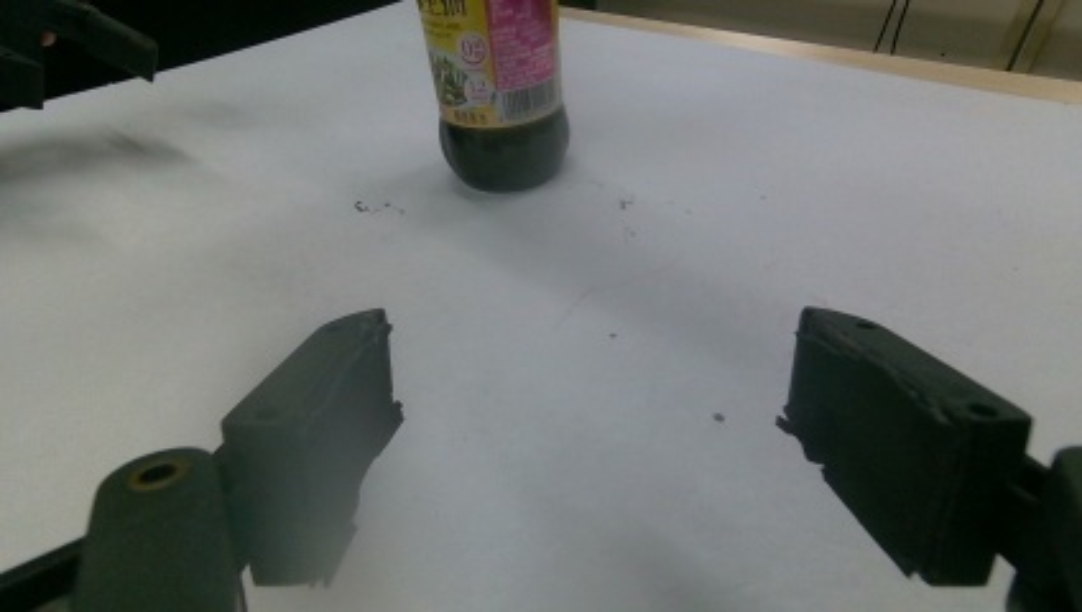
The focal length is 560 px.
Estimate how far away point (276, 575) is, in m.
0.06
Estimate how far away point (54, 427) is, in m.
0.19
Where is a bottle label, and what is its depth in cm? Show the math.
Position in the image: (493, 44)
Edge pixels: (429, 63), (557, 63)
Size in the image = 557 − 429 = 128 px
Physical size ≈ 5.7 cm
Distance from the camera = focal length × physical size ÷ size in the image = 560 × 5.7 ÷ 128 = 24.9 cm
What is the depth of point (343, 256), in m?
0.25
